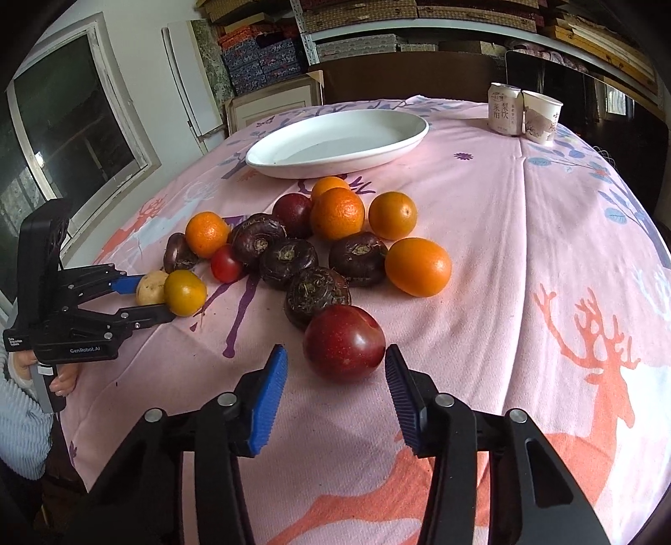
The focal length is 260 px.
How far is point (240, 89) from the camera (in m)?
1.199
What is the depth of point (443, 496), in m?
0.038
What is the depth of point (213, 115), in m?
1.195
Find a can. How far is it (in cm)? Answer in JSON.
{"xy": [506, 101], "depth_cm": 26.4}
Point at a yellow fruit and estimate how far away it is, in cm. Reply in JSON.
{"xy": [185, 292], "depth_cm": 17.6}
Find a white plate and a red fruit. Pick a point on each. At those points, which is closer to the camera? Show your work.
White plate: at (339, 142), depth ≈ 34.7 cm
Red fruit: at (343, 341), depth ≈ 10.9 cm
Comparison: 10.9 < 34.7
Answer: red fruit
